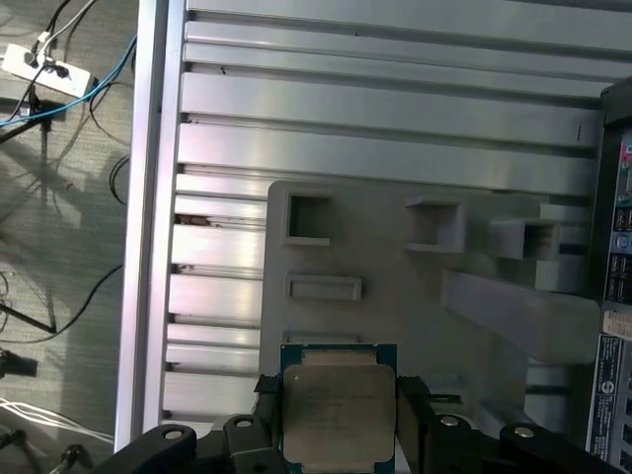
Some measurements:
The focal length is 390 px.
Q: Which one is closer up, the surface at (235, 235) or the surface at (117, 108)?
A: surface at (235, 235)
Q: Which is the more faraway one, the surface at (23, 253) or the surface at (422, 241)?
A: surface at (23, 253)
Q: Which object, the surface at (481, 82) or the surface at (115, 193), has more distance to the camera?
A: surface at (115, 193)
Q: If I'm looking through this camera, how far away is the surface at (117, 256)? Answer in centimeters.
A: 112.5
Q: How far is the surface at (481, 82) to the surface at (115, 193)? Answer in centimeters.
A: 107.6
